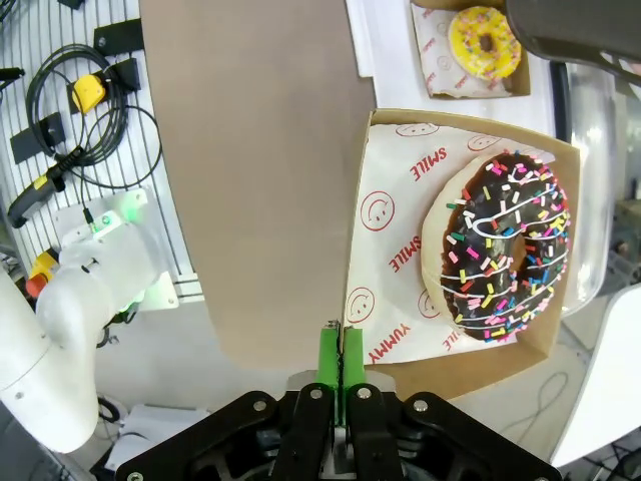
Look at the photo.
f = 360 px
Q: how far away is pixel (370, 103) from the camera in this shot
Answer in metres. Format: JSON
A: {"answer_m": 0.409}
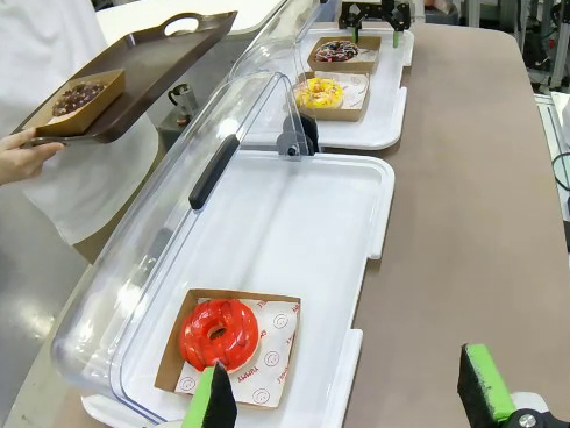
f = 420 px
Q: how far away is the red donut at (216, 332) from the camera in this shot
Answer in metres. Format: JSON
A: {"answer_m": 0.452}
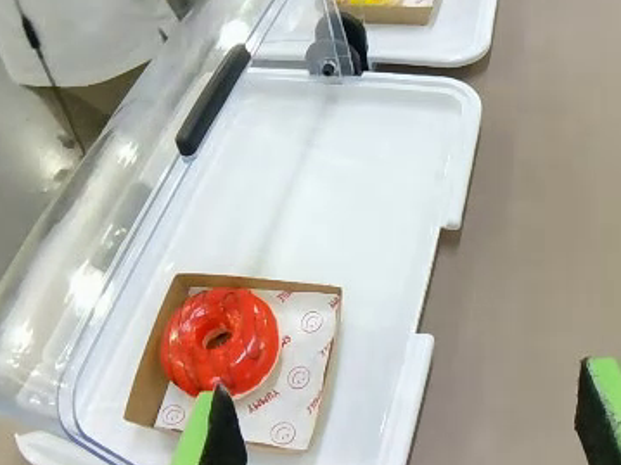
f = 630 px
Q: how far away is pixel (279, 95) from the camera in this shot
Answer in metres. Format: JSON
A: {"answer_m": 0.651}
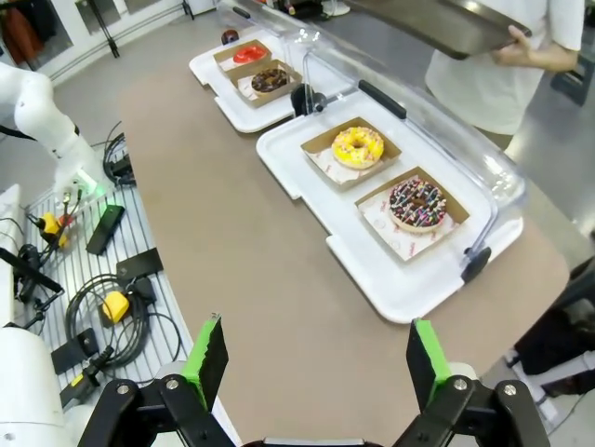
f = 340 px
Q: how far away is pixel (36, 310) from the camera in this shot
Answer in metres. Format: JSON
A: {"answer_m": 0.634}
